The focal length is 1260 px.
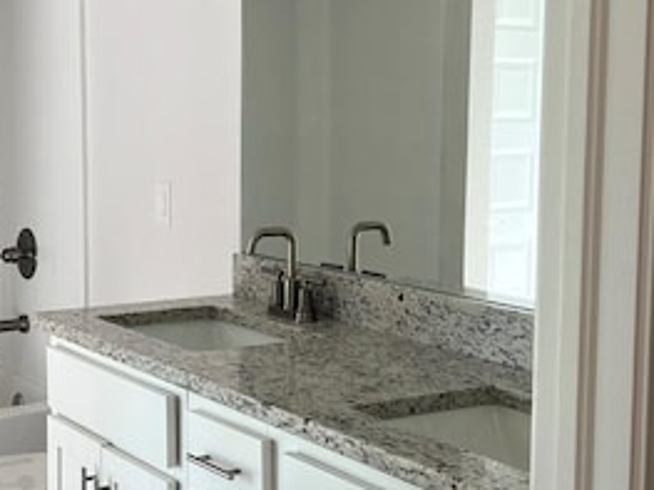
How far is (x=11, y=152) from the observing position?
430 centimetres

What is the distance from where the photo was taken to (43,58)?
4003 millimetres

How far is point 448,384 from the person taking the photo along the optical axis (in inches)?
86.1

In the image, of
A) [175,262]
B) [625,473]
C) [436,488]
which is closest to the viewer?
[625,473]

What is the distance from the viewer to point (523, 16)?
2.34 meters

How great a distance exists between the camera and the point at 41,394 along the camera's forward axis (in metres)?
4.15

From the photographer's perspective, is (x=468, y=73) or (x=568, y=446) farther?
(x=468, y=73)

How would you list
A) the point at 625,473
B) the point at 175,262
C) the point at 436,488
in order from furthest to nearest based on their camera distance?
the point at 175,262
the point at 436,488
the point at 625,473

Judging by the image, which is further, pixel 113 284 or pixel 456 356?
pixel 113 284

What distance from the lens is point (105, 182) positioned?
3695 mm

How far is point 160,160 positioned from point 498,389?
4.94ft

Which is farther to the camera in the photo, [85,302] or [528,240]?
[85,302]

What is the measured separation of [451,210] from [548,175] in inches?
49.8

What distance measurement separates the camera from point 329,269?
111 inches

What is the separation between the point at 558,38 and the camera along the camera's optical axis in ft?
4.02

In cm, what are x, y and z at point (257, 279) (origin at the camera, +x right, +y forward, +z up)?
(-17, 298, -8)

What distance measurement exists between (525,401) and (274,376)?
0.43m

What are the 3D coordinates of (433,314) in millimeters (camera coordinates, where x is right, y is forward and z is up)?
(208, 2498, -137)

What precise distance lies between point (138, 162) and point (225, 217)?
0.51 meters

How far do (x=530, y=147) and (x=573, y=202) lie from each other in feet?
4.02

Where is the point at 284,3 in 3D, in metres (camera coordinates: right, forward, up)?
(-0.10, 2.90, 0.56)

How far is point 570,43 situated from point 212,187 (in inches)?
79.8

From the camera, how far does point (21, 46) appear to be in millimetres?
4146
